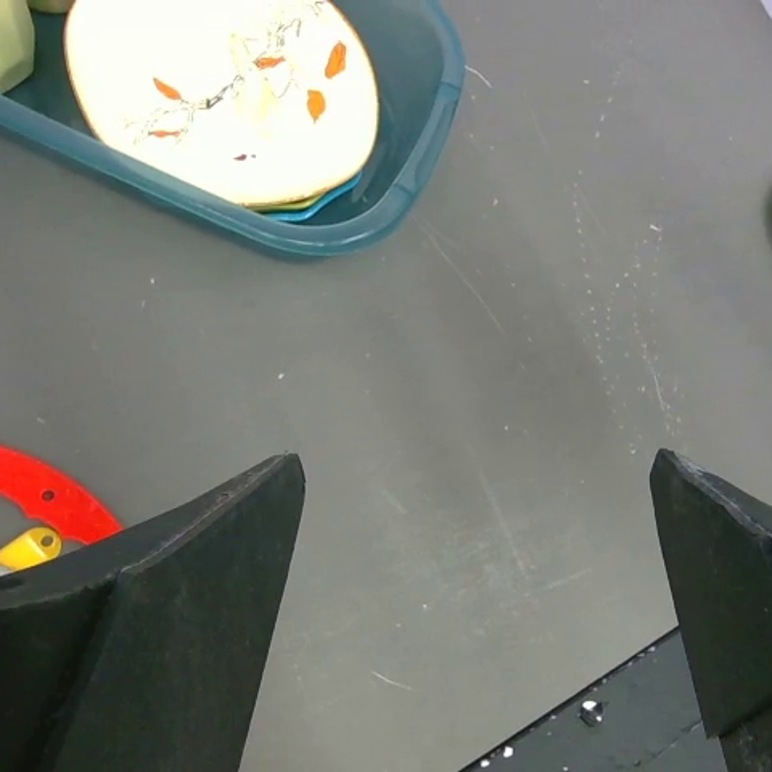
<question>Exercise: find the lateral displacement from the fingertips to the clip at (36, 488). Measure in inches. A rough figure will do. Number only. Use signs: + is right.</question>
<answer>-10</answer>
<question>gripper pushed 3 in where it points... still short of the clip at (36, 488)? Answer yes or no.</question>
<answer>Yes.</answer>
